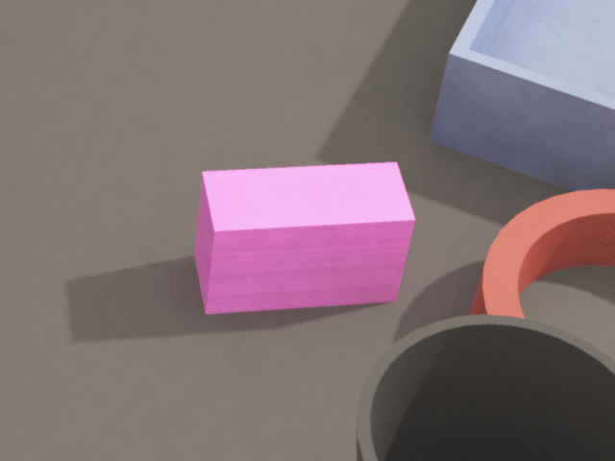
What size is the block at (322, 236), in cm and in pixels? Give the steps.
Actual span ≈ 6.6 cm
Edges: (195, 243), (411, 232)
Span in the image = sqrt((411 - 195)^2 + (243 - 232)^2) = 216 px
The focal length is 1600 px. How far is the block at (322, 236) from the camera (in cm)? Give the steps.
Depth = focal length * actual span / span in the image = 1600 * 6.6 / 216 = 48.9 cm
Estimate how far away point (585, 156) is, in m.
0.524
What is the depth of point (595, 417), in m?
0.385
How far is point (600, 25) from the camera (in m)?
0.597
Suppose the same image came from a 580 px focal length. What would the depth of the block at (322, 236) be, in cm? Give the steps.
Depth = focal length * actual span / span in the image = 580 * 6.6 / 216 = 17.7 cm
